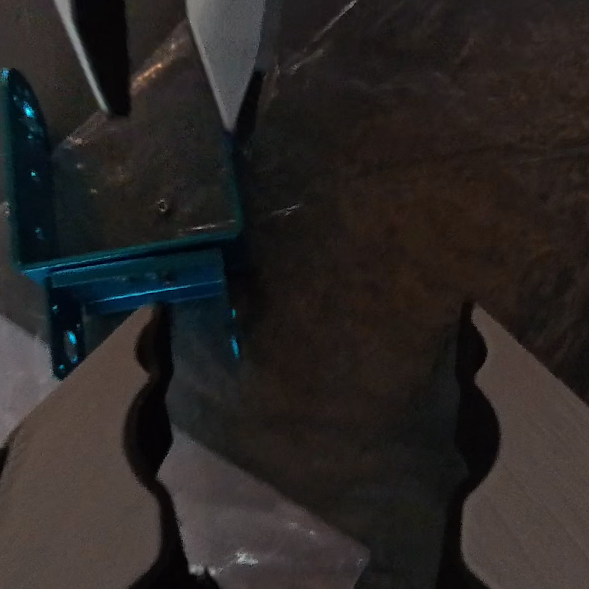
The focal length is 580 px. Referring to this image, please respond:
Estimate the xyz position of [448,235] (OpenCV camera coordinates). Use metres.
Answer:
(0.046, -0.015, 0.169)

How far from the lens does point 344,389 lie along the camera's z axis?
0.15 metres

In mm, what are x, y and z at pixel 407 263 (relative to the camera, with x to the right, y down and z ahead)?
(33, -7, 166)

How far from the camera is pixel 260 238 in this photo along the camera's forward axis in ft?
0.56

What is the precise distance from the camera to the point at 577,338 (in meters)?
0.16

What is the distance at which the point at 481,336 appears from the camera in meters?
0.12

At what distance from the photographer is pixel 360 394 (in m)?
0.15

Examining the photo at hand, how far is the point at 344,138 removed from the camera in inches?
7.14

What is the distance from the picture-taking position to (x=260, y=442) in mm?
150

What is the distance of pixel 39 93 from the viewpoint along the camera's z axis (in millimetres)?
191

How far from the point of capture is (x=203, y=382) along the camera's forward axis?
15.6 cm
